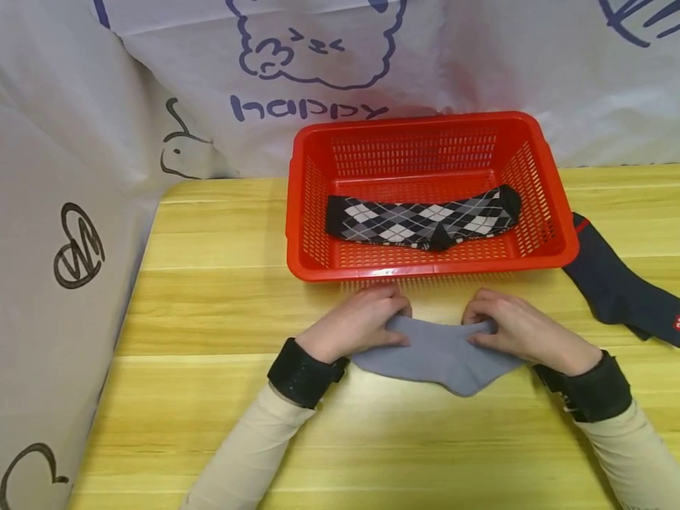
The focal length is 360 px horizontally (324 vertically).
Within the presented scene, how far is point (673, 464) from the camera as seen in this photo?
1.013 feet

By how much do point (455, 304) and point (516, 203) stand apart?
0.185 metres

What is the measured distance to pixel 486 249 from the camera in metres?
0.516

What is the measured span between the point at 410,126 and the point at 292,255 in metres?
0.275

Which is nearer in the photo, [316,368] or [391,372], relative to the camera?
[316,368]

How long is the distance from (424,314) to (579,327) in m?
0.213

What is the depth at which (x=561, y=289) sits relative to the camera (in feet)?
1.567

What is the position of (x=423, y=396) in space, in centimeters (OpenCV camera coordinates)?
(10.8, 20.2, 44.7)

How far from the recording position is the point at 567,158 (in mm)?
538

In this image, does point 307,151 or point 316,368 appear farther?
point 307,151

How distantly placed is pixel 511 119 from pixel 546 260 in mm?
245

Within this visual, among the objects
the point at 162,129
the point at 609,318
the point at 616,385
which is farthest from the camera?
the point at 162,129

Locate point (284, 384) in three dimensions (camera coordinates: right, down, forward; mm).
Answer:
(-56, 148, 375)

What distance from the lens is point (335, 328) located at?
398 millimetres

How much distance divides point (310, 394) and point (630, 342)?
16.51 inches

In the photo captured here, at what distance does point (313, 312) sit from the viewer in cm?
51.8

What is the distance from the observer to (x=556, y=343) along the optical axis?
34.7cm

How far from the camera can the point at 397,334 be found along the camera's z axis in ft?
1.452

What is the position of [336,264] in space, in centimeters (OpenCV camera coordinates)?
(-0.5, 1.6, 53.5)

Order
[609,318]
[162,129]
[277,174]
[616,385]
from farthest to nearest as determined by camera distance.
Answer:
[277,174] > [162,129] > [609,318] > [616,385]

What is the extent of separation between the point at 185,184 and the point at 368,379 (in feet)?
1.556

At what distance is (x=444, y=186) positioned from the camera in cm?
57.5
